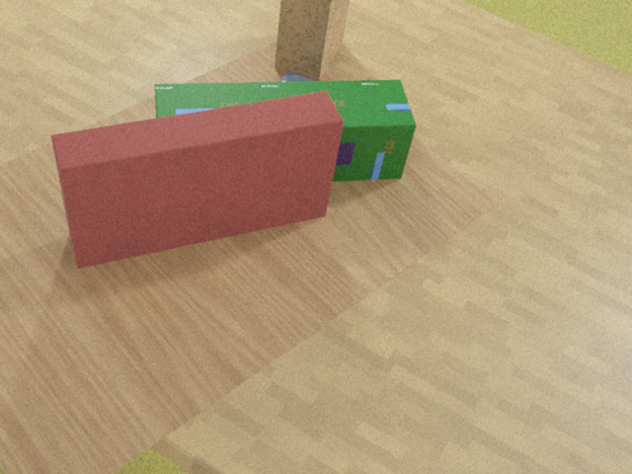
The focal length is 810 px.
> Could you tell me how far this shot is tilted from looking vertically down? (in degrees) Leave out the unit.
40
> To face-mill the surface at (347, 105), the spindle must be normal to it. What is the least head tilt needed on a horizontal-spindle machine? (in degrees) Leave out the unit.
90
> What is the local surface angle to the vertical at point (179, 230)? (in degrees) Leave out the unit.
0
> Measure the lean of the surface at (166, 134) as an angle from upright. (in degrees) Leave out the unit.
90
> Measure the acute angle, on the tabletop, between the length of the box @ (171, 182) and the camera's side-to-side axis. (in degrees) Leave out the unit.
21
